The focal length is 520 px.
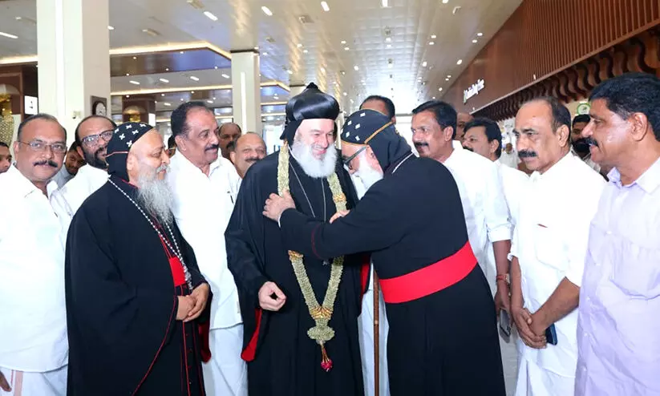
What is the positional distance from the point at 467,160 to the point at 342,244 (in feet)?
5.81

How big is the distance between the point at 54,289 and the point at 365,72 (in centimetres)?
1816

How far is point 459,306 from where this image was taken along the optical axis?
2.15 m

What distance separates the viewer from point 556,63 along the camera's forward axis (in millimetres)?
9195

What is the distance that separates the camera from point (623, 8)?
6648 mm

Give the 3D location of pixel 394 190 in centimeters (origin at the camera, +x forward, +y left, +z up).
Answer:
(203, -25, 3)

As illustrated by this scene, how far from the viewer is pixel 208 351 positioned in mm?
2666

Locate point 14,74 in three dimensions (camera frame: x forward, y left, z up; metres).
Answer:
(12.23, 7.43, 2.92)

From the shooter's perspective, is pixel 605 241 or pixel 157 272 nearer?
pixel 605 241

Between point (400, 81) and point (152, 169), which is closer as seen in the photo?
point (152, 169)

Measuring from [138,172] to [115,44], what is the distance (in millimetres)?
12342

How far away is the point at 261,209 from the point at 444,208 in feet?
3.04

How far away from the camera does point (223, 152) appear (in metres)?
5.86

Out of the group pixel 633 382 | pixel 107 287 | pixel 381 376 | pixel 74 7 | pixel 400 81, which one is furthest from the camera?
pixel 400 81

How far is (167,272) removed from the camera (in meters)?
2.29

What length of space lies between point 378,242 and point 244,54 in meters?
13.4

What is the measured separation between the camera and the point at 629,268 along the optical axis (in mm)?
1707

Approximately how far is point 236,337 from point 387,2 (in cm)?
899

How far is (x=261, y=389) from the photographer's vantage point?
2.50 metres

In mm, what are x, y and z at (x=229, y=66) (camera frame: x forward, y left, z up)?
(17281, 3339, 4368)

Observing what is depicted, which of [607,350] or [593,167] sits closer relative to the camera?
[607,350]

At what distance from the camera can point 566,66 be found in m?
8.58

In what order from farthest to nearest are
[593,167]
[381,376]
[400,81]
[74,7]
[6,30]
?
[400,81] > [6,30] > [74,7] > [593,167] > [381,376]
